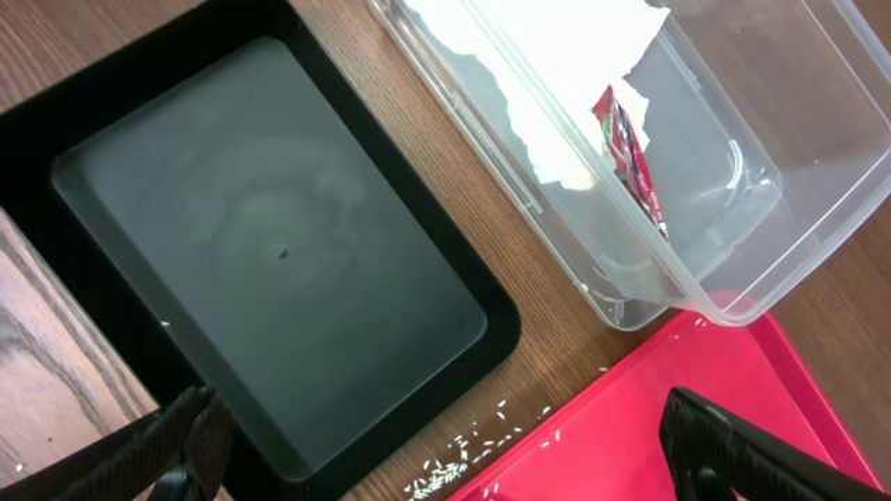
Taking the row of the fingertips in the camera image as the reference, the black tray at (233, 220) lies above it.
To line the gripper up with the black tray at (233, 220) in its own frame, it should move 136 mm left and 37 mm down.
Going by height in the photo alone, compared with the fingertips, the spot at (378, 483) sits lower.
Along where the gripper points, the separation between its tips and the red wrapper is 194 mm.
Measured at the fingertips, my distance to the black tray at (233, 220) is 241 mm.
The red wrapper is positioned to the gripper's right.
